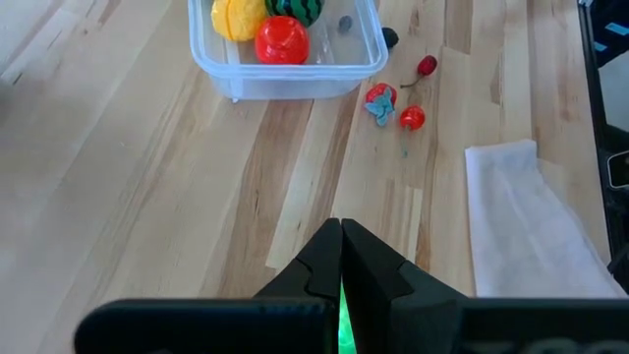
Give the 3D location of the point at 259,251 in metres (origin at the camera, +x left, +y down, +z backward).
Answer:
(0.047, 0.059, -0.264)

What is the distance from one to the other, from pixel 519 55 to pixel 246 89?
0.381 metres

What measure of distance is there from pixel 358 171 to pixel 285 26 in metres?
0.155

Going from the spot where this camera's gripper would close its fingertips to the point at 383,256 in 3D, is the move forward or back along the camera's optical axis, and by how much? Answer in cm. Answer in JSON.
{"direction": "back", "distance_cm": 3.4}

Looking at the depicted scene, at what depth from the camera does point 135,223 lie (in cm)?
25.1

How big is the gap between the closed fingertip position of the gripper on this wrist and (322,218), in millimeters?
178

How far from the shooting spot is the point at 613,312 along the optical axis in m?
0.035

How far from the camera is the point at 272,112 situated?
1.027 feet

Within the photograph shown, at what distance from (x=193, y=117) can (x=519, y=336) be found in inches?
11.84

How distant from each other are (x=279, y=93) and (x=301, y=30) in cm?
6.7

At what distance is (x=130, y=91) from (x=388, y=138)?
25.2cm

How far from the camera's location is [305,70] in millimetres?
257

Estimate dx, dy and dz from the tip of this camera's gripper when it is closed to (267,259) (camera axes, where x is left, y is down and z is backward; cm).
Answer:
(5.1, 4.7, -15.4)

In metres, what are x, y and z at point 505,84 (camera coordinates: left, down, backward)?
(-0.241, -0.122, -0.404)

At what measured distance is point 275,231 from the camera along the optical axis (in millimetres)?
273

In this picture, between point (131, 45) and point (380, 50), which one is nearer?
point (380, 50)

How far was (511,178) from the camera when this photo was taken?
345mm

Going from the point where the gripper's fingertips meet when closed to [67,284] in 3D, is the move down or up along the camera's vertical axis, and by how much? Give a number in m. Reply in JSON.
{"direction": "down", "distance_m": 0.057}

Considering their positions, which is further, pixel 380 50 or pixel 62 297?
pixel 380 50

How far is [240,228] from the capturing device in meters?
0.267

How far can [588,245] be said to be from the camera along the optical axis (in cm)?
33.3

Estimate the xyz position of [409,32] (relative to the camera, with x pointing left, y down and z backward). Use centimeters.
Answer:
(-11.6, -18.4, -39.8)

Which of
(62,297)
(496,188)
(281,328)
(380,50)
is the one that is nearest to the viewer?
(281,328)

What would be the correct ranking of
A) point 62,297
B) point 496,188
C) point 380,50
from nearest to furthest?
point 62,297, point 380,50, point 496,188

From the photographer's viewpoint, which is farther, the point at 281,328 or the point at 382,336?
the point at 382,336

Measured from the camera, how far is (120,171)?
262mm

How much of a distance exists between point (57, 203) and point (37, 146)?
53mm
